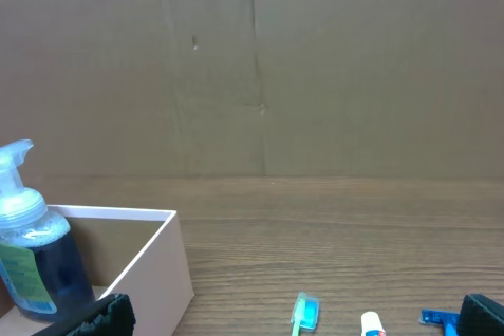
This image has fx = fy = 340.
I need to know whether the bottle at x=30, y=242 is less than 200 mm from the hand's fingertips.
no
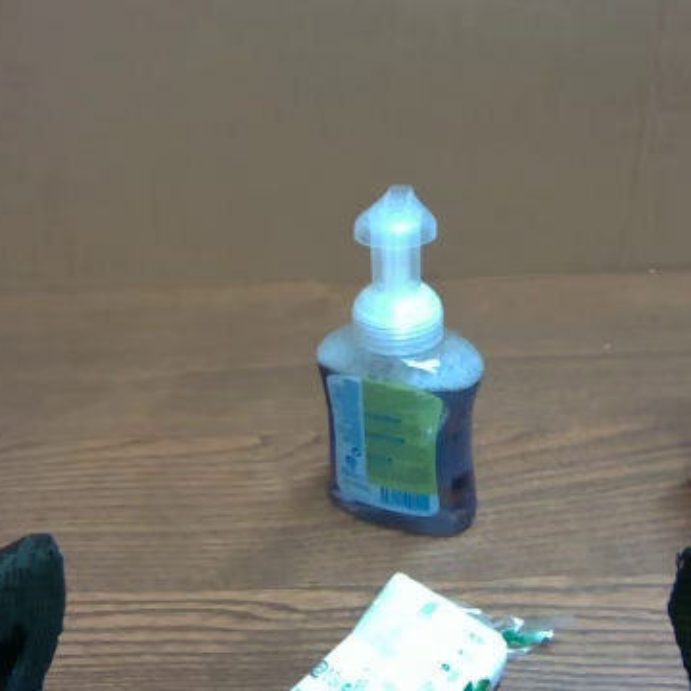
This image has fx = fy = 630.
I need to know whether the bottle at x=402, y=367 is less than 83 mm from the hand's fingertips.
no
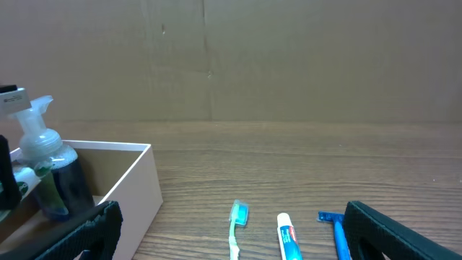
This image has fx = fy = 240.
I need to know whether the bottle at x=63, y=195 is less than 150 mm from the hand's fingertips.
no
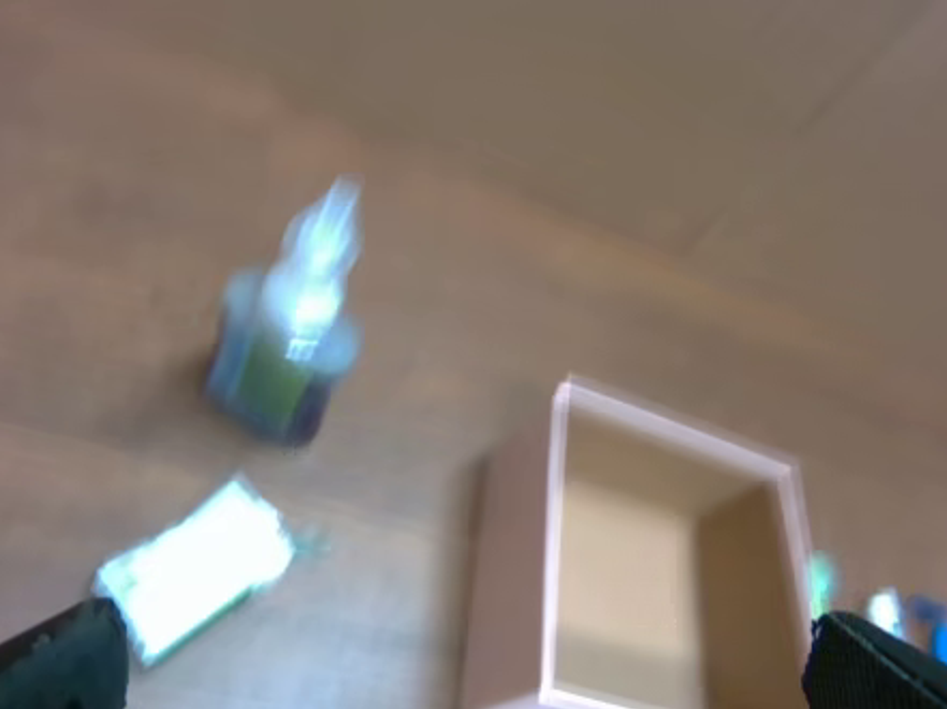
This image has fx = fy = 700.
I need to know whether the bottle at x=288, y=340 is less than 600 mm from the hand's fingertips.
yes
